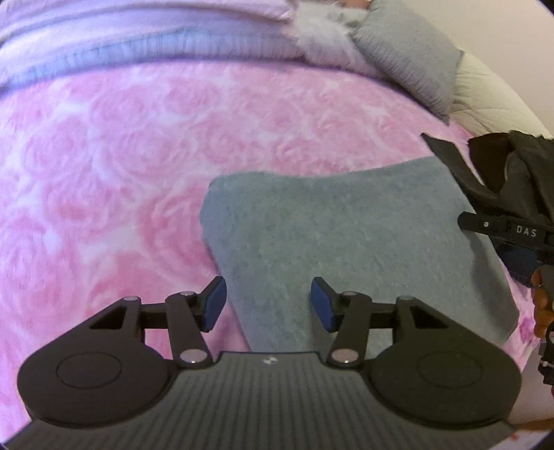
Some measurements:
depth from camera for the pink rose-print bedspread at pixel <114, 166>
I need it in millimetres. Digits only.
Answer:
265
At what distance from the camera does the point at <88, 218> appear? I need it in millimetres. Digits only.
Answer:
215
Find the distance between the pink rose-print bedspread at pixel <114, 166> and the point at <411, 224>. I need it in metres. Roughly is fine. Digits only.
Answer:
0.33
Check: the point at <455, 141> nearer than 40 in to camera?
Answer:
Yes.
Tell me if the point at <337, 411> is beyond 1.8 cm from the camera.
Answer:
Yes.
